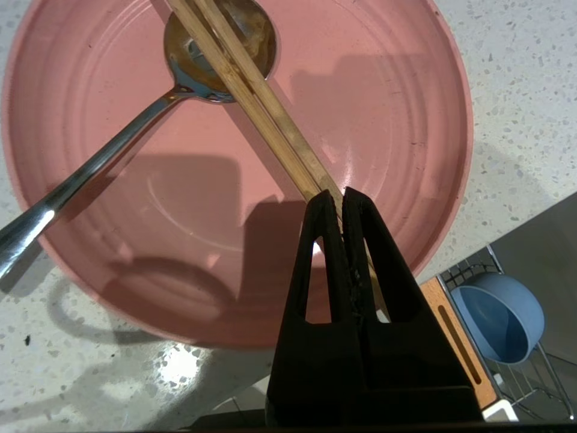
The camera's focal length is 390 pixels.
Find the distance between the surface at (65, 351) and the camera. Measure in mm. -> ~198 mm
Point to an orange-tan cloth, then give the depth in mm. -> I can't answer that: there isn't an orange-tan cloth in the photo.
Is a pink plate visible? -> yes
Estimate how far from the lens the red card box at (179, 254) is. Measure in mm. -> I'd need a view that shows the red card box, and this one doesn't.
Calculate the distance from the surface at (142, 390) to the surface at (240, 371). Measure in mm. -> ~49 mm
